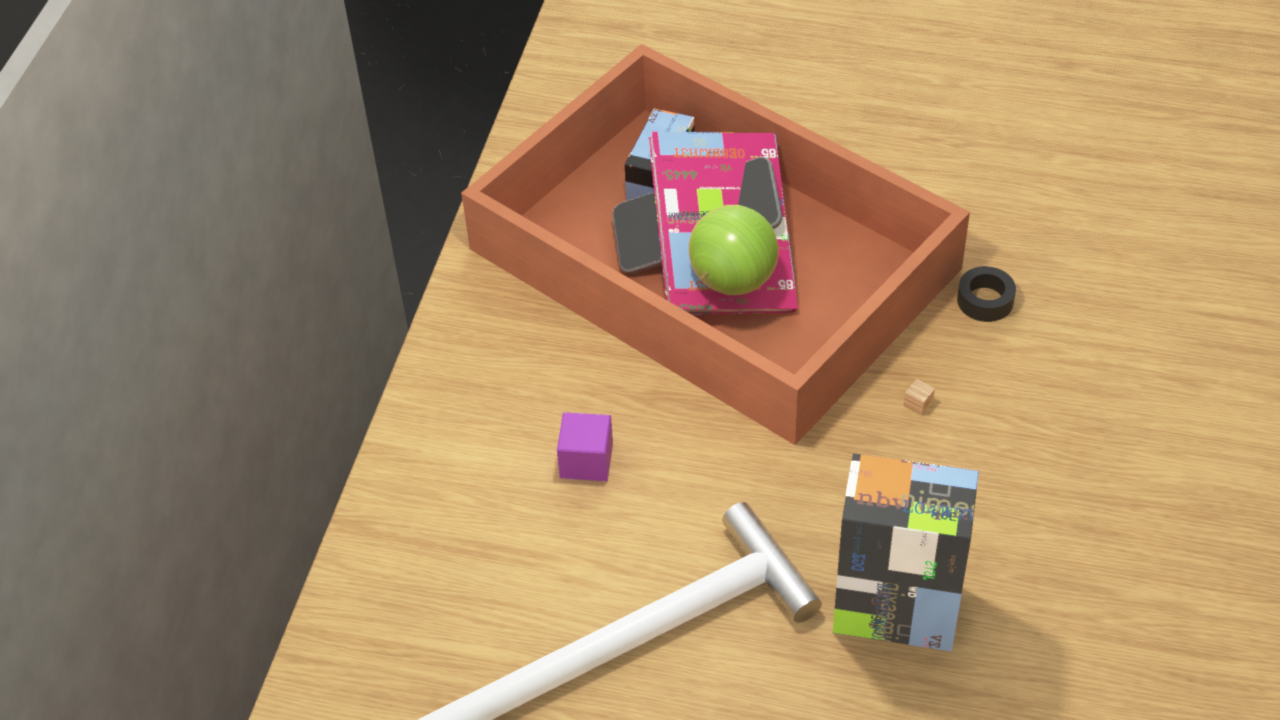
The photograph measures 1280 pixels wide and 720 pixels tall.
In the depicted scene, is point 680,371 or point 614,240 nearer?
point 680,371

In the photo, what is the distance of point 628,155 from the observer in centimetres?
185.3

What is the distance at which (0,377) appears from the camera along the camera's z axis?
5.341ft

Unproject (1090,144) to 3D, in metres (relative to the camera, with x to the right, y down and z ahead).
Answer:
(0.440, -0.211, 1.845)

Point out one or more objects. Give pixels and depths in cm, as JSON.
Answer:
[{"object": "box", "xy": [903, 551], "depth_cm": 139.3}, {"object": "hammer", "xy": [652, 621], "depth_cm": 148.3}]

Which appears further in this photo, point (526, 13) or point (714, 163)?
point (526, 13)

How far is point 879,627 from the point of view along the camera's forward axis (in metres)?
1.477

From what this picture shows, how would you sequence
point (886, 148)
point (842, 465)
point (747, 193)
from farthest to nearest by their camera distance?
point (886, 148) → point (747, 193) → point (842, 465)

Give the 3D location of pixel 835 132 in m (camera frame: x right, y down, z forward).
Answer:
(0.193, -0.225, 1.868)

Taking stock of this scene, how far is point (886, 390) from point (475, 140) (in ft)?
5.611

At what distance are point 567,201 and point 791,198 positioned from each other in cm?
21.5

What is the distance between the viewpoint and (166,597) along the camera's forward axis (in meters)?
2.051

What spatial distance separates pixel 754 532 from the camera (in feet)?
5.022

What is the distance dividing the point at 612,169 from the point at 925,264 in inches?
13.64

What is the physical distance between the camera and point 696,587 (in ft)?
4.920

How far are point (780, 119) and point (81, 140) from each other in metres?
0.641

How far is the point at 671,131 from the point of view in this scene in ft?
5.903

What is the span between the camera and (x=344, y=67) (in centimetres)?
233.8
